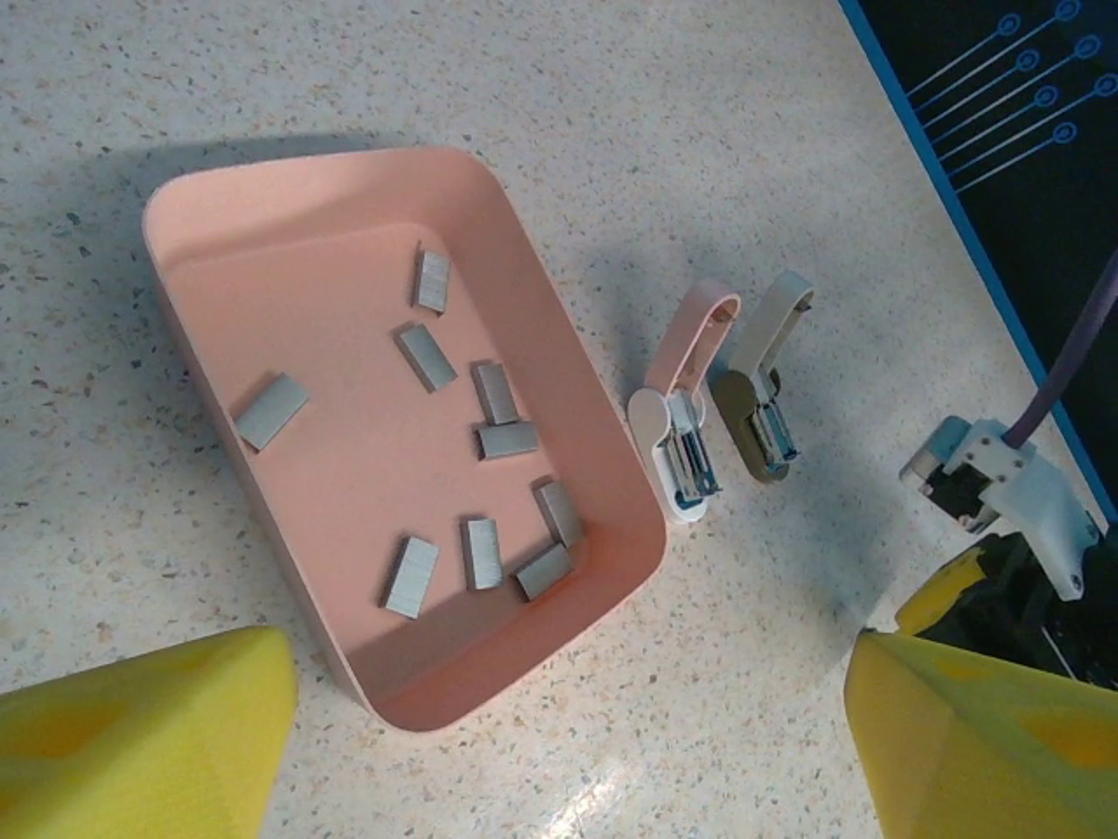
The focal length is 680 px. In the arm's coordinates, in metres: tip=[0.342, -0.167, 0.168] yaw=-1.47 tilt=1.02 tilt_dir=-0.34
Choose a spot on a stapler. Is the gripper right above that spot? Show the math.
Stapler: pixel (673, 422)
Going straight down, the gripper lands at: (291, 688)
Gap right in the picture ≈ 0.145 m
Gap up in the picture ≈ 0.117 m
Picture right, in the arm's axes = (cos(yaw), sin(yaw)) = (cos(-1.47), sin(-1.47)) = (0.101, -0.995)
Picture up, in the arm's axes = (-sin(yaw), cos(yaw)) = (0.995, 0.101)
Move = gap right × picture right + gap up × picture up = 0.145 × (0.101, -0.995) + 0.117 × (0.995, 0.101) = (0.131, -0.132) m
New position = tip + move = (0.342, -0.167) + (0.131, -0.132) = (0.473, -0.299) m
Distance to move = √(0.131² + (-0.132)²) = 0.186 m
Lined up (within 0.02 m)? 0.186 ≥ 0.02, so no
